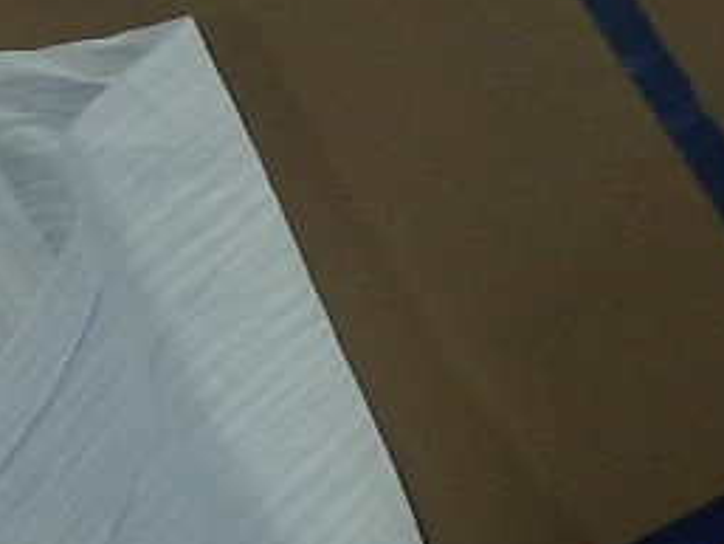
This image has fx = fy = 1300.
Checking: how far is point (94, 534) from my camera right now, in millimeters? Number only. 338
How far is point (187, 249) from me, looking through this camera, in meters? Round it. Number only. 0.30
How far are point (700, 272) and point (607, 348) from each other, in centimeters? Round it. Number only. 3
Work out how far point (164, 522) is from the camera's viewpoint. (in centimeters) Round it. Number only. 33
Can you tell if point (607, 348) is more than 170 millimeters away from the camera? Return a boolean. true
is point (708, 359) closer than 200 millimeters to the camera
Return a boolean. false
